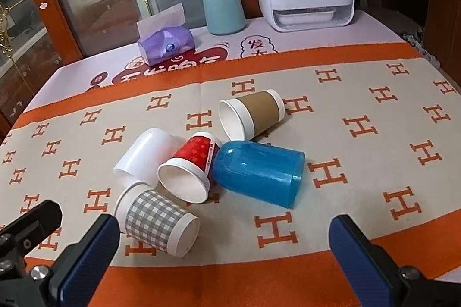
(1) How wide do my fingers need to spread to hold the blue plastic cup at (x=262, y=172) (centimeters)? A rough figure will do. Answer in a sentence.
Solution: Width-wise, the blue plastic cup at (x=262, y=172) comes in at 7cm.
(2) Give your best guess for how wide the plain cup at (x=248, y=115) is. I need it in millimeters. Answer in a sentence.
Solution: Side to side, the width of the plain cup at (x=248, y=115) is about 62mm.
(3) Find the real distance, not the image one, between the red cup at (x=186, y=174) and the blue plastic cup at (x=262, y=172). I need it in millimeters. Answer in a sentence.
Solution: In the real scene, the red cup at (x=186, y=174) and the blue plastic cup at (x=262, y=172) are separated by 99mm, point to point.
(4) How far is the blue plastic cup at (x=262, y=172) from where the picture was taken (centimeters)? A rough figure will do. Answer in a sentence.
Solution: Seen from the camera, the blue plastic cup at (x=262, y=172) lies at a depth of 30cm.
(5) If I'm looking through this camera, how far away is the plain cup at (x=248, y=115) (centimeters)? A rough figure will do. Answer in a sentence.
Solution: Relative to the camera, the plain cup at (x=248, y=115) sits at a depth of 37cm.
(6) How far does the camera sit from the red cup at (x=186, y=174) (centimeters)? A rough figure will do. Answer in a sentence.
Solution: The camera is separated from the red cup at (x=186, y=174) by 33cm.
